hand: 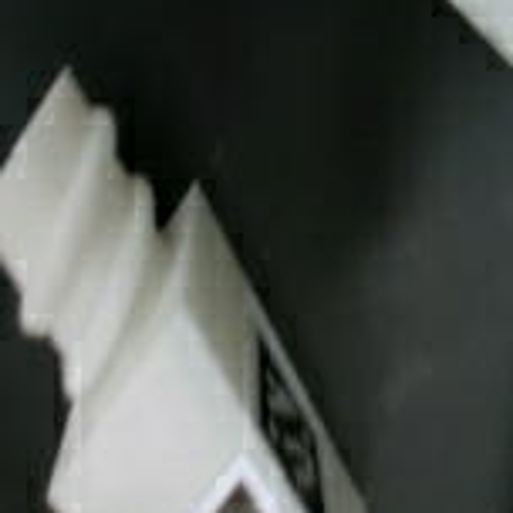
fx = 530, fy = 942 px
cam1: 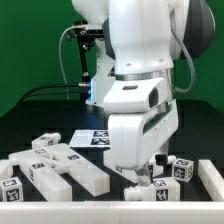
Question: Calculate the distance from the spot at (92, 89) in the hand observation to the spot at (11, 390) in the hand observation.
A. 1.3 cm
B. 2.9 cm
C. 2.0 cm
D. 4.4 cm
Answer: D.

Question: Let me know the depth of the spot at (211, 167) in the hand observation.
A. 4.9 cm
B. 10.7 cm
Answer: B.

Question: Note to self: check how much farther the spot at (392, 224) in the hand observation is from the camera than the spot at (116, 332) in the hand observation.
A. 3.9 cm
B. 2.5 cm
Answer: B.

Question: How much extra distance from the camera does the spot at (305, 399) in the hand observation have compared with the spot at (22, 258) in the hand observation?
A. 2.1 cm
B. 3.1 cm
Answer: B.

